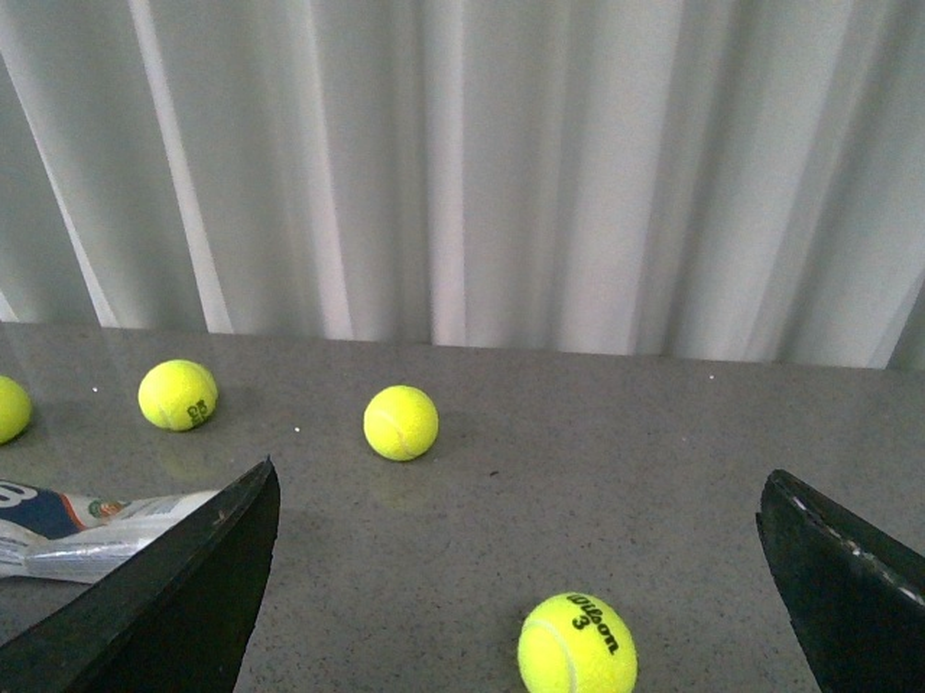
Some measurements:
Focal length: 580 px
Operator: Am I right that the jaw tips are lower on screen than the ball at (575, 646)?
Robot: no
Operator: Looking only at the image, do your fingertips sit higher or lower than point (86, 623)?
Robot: higher
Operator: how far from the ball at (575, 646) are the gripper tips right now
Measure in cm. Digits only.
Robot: 24.8
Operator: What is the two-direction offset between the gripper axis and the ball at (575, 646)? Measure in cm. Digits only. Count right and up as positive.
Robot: 5.1, -21.7
